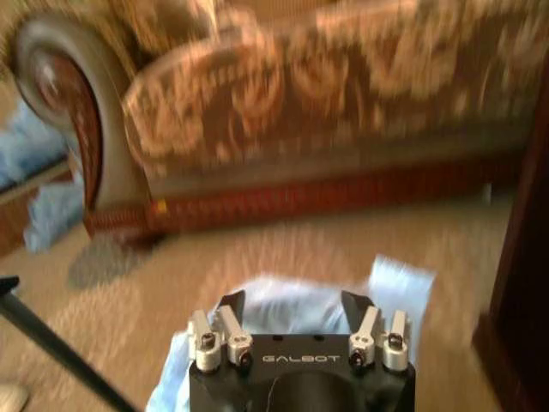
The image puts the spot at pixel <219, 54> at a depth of 70.3 cm.
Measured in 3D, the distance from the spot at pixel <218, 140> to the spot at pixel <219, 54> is 16.0 cm.
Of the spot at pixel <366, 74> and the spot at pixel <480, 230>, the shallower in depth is the spot at pixel <366, 74>.
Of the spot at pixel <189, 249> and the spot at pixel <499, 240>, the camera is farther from the spot at pixel <189, 249>.
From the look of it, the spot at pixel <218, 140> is 72.7 cm from the camera.
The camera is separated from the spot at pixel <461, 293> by 66.8 cm.
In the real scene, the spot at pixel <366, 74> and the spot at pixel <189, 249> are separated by 72.3 cm, point to point.
